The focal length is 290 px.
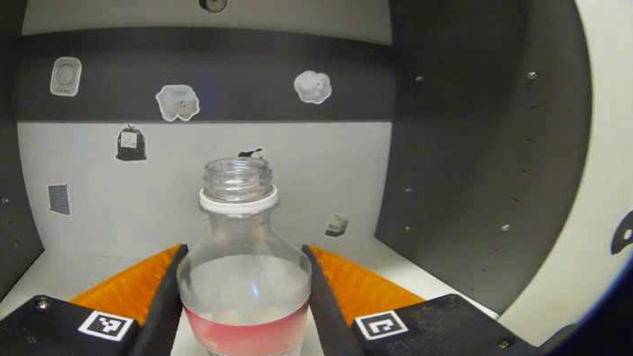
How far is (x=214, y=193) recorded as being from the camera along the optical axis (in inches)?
4.00

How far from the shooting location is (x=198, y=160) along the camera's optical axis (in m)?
0.296

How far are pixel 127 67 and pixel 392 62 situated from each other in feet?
1.096

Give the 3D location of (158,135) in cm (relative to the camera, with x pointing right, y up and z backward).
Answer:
(-16.7, 4.8, -26.7)

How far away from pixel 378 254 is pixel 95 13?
1.670 ft

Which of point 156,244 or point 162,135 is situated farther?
point 156,244

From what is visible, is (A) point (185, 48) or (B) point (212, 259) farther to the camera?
(A) point (185, 48)

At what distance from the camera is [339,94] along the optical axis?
13.28 inches

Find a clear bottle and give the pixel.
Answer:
(245, 327)

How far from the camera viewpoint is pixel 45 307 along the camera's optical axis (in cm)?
5.2

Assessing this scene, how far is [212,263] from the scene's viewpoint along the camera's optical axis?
0.342 ft

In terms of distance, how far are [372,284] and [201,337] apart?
8.3 cm

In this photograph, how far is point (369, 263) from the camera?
15.19 inches

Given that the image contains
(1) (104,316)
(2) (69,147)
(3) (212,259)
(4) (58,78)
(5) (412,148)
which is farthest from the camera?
(5) (412,148)

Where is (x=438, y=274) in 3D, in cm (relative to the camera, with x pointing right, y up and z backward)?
(16.0, -14.2, -32.2)

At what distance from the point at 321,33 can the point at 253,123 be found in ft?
0.493

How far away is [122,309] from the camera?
77 millimetres

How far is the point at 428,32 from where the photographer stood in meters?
0.288
